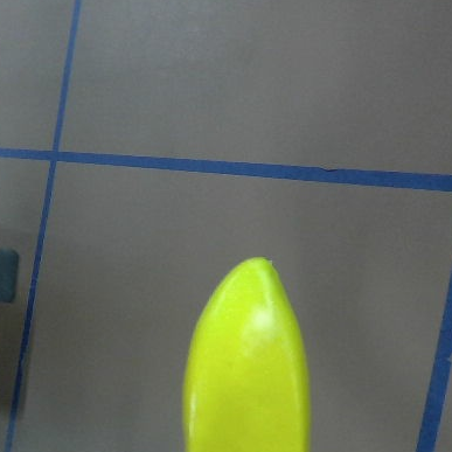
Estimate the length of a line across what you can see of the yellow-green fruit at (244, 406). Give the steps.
True size ≈ 3.3 cm
Edge pixels: (183, 408), (308, 405)
Size in the image = √((308 - 183)² + (408 - 405)²) = 125 px
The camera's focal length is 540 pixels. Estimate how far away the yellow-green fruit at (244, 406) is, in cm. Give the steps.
Depth = focal length · true size / size in the image = 540 · 3.3 / 125 = 14.3 cm
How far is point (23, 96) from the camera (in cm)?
59.2
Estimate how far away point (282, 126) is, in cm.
40.0
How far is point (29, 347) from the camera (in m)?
0.56
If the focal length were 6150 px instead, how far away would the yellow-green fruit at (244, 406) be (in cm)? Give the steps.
Depth = focal length · true size / size in the image = 6150 · 3.3 / 125 = 162.4 cm
